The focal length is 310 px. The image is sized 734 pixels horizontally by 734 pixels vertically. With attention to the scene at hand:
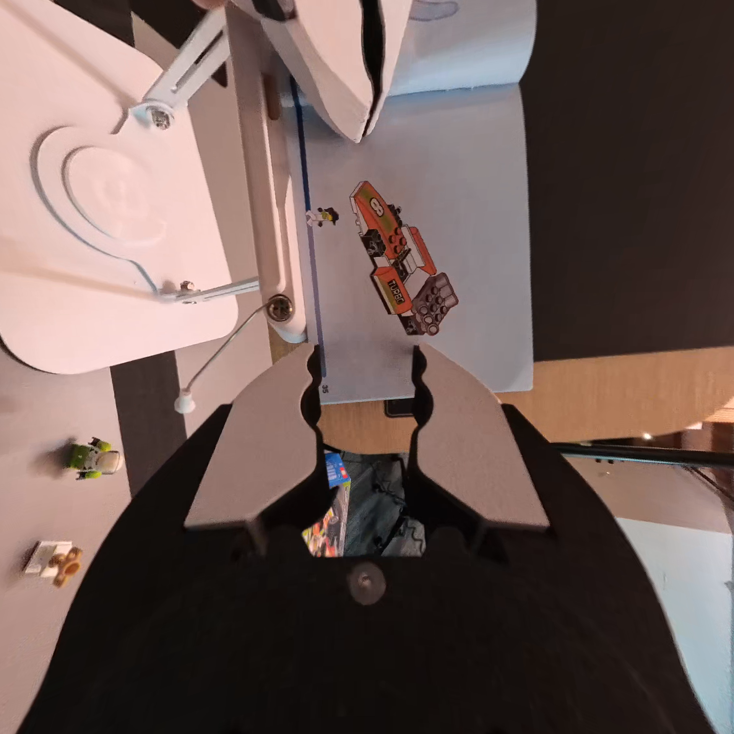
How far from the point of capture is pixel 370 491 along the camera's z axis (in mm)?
2160

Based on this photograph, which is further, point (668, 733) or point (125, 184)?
point (125, 184)

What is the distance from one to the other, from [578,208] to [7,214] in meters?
0.302

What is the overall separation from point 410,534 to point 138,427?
10.243ft

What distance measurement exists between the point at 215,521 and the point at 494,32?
7.47 inches

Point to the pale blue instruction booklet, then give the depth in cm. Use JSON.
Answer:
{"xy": [457, 222], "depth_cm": 13.8}

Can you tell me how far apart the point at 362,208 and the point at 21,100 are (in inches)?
8.83

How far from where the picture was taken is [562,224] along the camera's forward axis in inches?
5.50

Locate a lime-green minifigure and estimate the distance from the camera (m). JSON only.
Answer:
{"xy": [93, 458], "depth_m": 0.188}

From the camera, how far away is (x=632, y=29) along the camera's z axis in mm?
128

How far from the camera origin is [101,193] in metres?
0.209

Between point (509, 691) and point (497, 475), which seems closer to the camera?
point (509, 691)

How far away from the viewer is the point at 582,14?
5.01 inches

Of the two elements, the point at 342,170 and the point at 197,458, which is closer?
the point at 197,458

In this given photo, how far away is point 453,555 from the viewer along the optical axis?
0.056 meters

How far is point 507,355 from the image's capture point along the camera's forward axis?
0.146m

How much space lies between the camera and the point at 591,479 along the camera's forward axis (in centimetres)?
432.1

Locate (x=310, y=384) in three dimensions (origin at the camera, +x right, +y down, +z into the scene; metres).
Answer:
(-0.019, 0.006, 0.101)

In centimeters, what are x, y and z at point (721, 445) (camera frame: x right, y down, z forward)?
(464.8, 102.4, 403.2)
